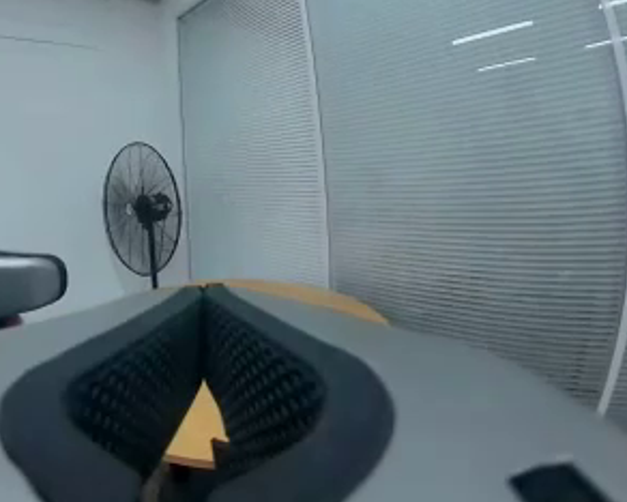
Question: In this picture, how far from the camera is the spot at 69,286?
Answer: 1.68 metres

Question: How much distance separates the camera from the spot at 230,219?
Answer: 1.81 metres

Question: Depth of the spot at 267,181 from the viewer?
Answer: 1.59 metres

Question: Tell me the distance from the camera to the spot at 86,22.
Answer: 1.38 metres

Question: In this picture, how far from the camera is the spot at 84,24?
Answer: 1.37 metres

Question: camera to the spot at 327,48 distance pls
Answer: 1.22 metres

Question: Find the depth of the spot at 275,18.
Answer: 1.29 metres

